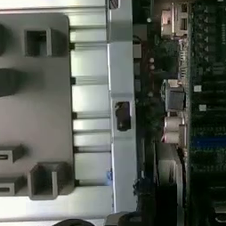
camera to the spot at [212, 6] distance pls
357 mm.
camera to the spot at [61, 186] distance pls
392 mm.
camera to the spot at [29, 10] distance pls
401 mm.
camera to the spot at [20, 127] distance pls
413 mm.
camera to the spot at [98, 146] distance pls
412 mm.
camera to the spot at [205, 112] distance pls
375 mm.
